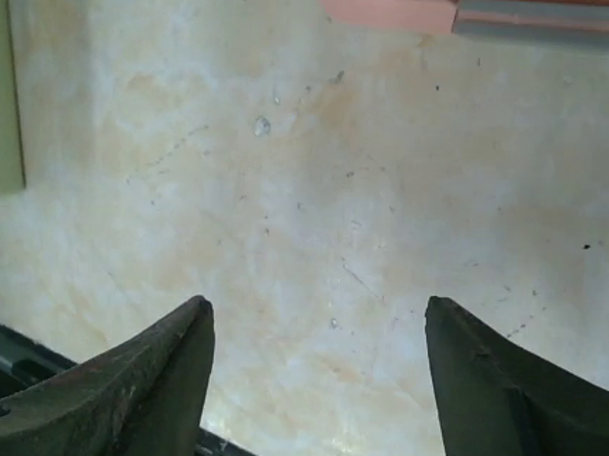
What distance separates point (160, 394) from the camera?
About 10.0 cm.
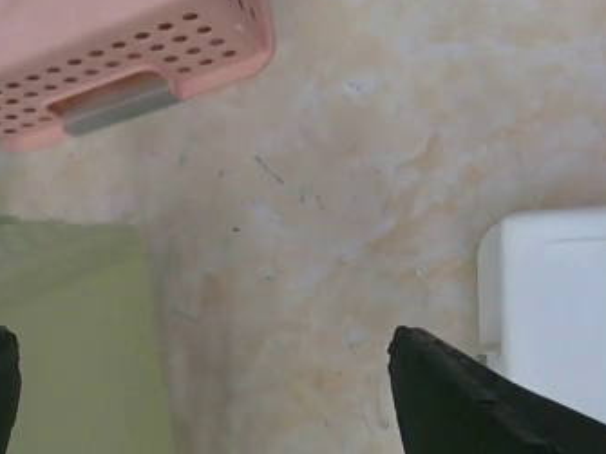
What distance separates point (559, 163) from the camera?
About 35.8 cm.
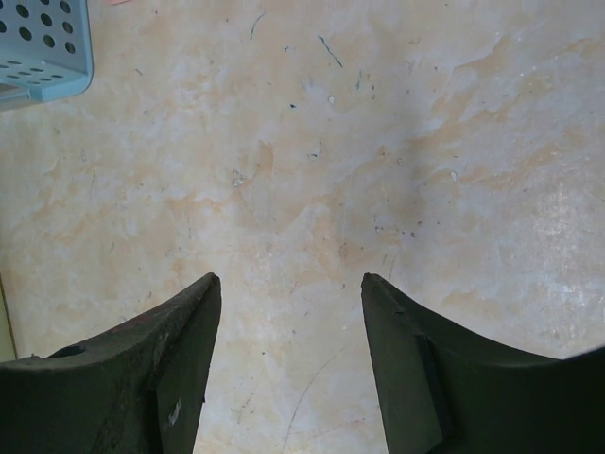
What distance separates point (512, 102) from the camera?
About 18.8 cm.
